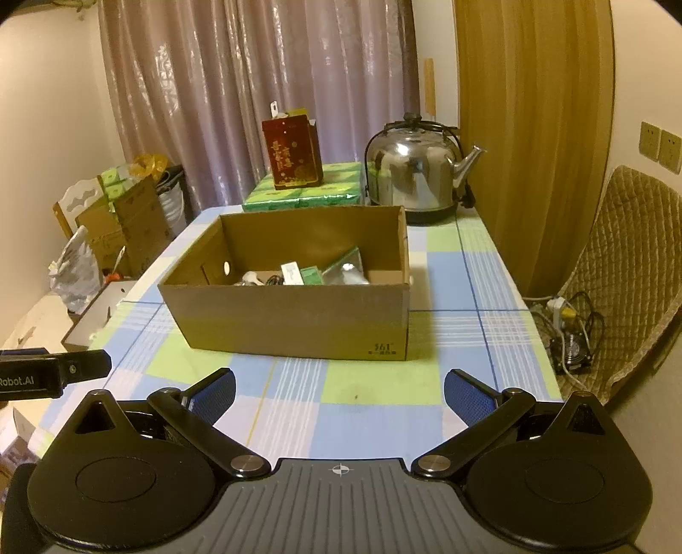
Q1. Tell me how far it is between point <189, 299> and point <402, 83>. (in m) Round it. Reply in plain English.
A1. distance from point <189, 299> to point <402, 83> is roughly 1.45 metres

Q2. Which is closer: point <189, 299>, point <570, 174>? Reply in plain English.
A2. Checking point <189, 299> against point <570, 174>, the one with less depth is point <189, 299>.

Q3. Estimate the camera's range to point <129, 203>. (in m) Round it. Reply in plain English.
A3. The camera is separated from point <129, 203> by 1.15 metres.

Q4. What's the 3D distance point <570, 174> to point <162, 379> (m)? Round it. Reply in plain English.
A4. Measured point to point, point <570, 174> and point <162, 379> are 1.11 metres apart.

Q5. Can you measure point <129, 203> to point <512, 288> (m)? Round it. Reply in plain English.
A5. The distance separating point <129, 203> and point <512, 288> is roughly 1.45 metres.

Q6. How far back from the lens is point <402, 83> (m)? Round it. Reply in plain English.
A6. Point <402, 83> is at a depth of 1.28 metres.

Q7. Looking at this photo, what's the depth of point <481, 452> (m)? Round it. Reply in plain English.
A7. The distance between the camera and point <481, 452> comes out to 0.06 metres.

